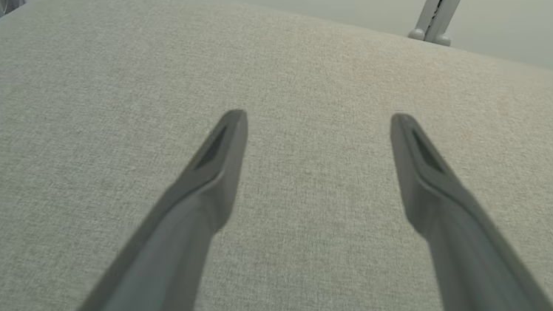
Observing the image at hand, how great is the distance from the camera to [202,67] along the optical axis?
0.338 m

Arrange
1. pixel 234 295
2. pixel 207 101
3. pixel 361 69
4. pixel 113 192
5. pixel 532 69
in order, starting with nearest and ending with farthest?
pixel 234 295 < pixel 113 192 < pixel 207 101 < pixel 361 69 < pixel 532 69

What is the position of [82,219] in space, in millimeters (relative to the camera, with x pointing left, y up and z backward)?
(115, -37, -229)

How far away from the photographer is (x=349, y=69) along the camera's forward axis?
1.227ft

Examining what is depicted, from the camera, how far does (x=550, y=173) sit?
30.5 cm

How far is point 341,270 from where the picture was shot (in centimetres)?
22.9

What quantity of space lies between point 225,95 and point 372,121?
13.2 centimetres

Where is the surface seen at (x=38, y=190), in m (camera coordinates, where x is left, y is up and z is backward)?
(0.148, -0.021, -0.237)

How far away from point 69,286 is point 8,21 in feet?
1.062

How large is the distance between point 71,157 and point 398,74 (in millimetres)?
316

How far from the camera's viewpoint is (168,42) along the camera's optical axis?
362mm

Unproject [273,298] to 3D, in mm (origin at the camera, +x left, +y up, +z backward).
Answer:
(1, -80, -215)

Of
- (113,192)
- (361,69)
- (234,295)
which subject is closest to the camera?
(234,295)

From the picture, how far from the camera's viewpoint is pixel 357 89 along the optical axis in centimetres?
34.7

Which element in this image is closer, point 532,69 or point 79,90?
point 79,90

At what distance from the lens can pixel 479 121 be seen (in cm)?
34.0

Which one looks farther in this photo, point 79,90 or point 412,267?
point 79,90

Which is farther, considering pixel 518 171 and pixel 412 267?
pixel 518 171

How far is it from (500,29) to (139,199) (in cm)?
90.4

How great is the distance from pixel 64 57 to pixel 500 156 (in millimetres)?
404

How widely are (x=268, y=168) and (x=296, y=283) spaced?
82 millimetres

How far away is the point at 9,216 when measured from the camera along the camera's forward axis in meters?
0.226

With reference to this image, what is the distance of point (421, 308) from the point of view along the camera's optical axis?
22.1 centimetres
